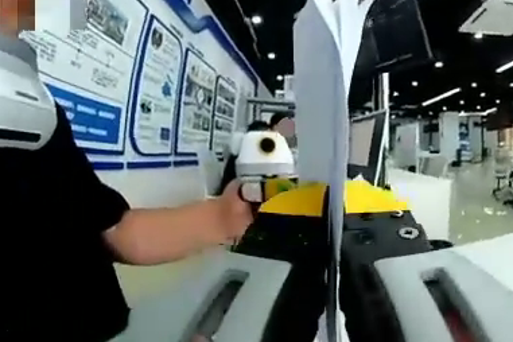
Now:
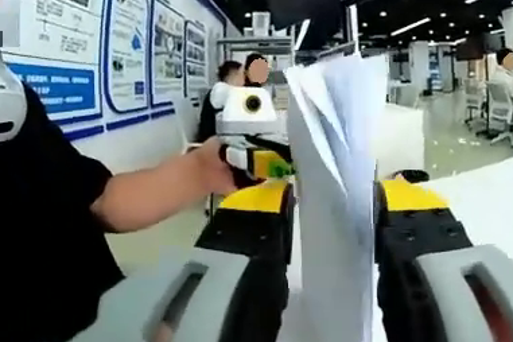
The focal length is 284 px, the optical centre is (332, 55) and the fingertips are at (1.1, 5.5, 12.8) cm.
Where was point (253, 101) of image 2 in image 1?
[270, 144]
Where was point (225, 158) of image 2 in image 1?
[242, 195]
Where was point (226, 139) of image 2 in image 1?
[244, 179]
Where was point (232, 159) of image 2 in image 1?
[248, 194]
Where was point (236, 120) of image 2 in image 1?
[254, 162]
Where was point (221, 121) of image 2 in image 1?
[240, 164]
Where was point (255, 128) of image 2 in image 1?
[271, 169]
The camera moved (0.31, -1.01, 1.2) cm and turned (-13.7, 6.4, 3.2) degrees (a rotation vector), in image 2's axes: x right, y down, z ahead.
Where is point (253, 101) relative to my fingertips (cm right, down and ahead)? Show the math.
Same point in image 1: (270, 144)
Lens distortion: too large to triangulate
Estimated depth ≈ 35.5 cm
Right of the camera ≈ -10.2 cm
Down from the camera ≈ 6.0 cm
From the fingertips = (right, down, depth) − fingertips = (-10.2, 6.0, 35.5) − (1.1, 5.5, 12.8) = (-11.3, 0.5, 22.7) cm
If I closed now, would that point be between the fingertips? no
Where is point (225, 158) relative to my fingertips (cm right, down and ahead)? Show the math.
Same point in image 1: (242, 195)
Lens distortion: too large to triangulate
Estimated depth ≈ 31.4 cm
Right of the camera ≈ -13.1 cm
Down from the camera ≈ 12.6 cm
From the fingertips = (right, down, depth) − fingertips = (-13.1, 12.6, 31.4) − (1.1, 5.5, 12.8) = (-14.2, 7.1, 18.6) cm
If I closed now, would that point be between the fingertips? no
